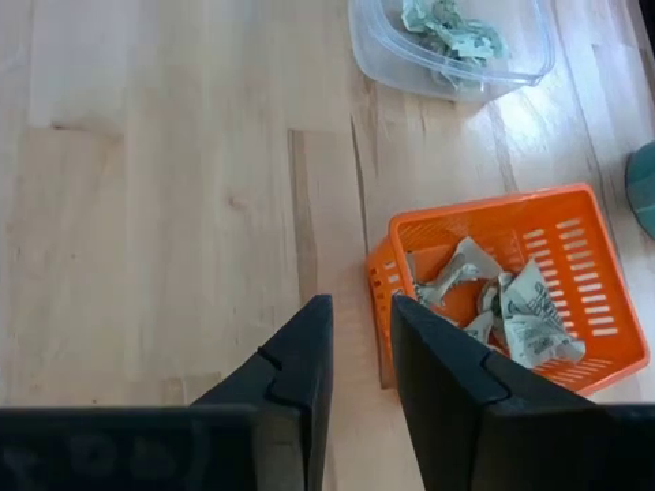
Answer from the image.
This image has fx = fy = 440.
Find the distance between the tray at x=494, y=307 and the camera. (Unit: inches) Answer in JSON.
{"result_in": 10.7}

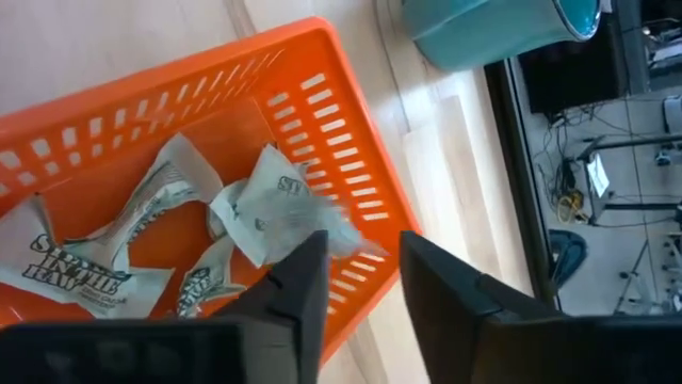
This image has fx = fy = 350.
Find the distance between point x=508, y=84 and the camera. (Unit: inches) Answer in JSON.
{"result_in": 12.5}

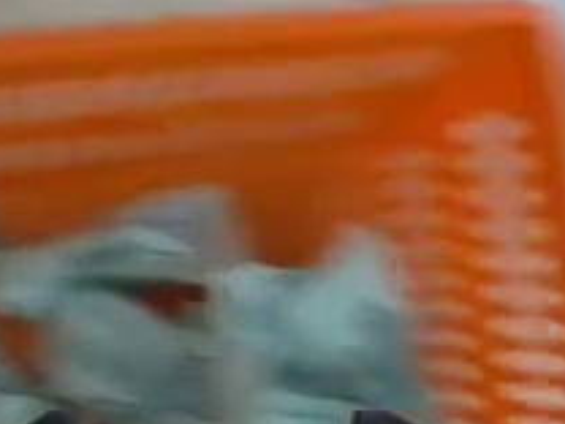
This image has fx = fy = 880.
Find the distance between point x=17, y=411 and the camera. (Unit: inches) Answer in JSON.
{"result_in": 6.8}

